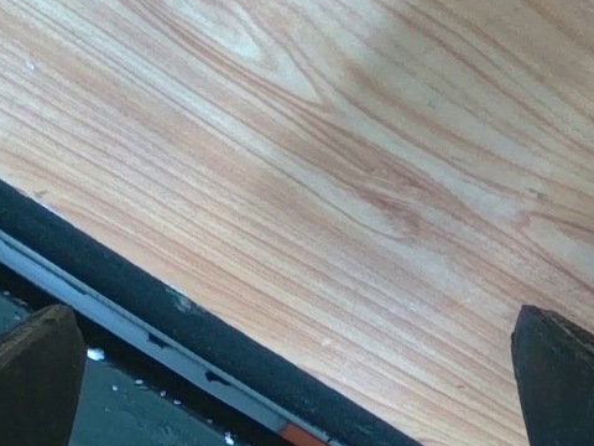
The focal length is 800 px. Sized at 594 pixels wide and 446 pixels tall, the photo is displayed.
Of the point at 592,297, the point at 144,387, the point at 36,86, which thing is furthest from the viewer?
the point at 144,387

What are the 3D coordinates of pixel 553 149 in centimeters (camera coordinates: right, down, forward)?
(5.1, -1.4, 15.7)

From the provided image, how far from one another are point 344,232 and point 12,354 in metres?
0.088

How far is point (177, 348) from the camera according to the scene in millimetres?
247

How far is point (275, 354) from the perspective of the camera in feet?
0.765

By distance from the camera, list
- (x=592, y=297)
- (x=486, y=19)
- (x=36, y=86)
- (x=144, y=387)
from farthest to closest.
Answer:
(x=144, y=387), (x=36, y=86), (x=592, y=297), (x=486, y=19)

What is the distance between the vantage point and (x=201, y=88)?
0.580 ft

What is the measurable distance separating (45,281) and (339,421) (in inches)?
3.95

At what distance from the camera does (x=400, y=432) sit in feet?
0.757

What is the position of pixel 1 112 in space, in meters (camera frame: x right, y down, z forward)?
(-0.074, -0.028, 0.200)

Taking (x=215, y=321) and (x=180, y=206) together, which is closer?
(x=180, y=206)

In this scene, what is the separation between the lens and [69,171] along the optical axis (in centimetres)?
20.3

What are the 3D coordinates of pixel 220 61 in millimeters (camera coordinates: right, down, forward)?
(-16, -35, 172)

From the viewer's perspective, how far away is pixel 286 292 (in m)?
0.200

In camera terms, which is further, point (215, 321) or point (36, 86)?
point (215, 321)

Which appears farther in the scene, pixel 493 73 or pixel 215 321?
pixel 215 321

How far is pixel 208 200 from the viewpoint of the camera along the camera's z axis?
193mm

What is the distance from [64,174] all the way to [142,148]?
0.026 meters

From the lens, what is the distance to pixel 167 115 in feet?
0.604

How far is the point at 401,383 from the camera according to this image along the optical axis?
0.203 metres

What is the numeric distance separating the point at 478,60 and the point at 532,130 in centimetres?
1.8

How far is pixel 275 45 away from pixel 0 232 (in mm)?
128

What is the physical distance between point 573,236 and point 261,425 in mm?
120
